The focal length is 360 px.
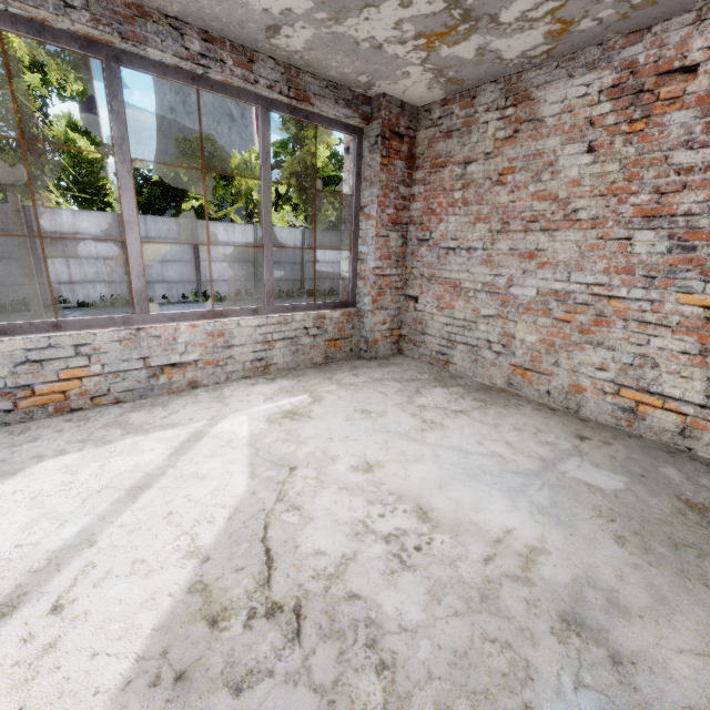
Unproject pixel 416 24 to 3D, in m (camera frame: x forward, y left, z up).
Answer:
(2.83, -0.49, 2.63)

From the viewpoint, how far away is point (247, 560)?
1.71 meters

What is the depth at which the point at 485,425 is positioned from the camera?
320cm

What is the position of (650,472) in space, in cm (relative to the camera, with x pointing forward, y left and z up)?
(259, -216, -86)

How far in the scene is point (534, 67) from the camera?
336 centimetres

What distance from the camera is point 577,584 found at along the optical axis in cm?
167

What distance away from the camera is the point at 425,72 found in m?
3.57

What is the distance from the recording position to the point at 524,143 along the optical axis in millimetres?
3523

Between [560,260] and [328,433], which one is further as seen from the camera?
[560,260]

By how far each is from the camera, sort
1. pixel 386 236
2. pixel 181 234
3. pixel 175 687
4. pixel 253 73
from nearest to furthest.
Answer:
pixel 175 687 < pixel 253 73 < pixel 386 236 < pixel 181 234

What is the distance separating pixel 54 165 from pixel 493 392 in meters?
18.9

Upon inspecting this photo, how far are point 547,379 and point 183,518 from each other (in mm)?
3473

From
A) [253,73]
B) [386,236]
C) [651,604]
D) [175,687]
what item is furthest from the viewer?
[386,236]

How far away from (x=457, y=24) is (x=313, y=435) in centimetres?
346

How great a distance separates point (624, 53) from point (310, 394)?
3956 mm

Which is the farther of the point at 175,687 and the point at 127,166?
the point at 127,166

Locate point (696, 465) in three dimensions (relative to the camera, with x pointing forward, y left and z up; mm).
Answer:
(2707, -2601, -842)

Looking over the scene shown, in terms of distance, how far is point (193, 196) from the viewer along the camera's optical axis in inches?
926

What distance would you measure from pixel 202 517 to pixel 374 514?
964mm

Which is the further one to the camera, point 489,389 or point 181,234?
point 181,234

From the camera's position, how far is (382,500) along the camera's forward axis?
2.17m

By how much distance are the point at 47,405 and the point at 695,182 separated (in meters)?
5.39

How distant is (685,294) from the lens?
2.78 m
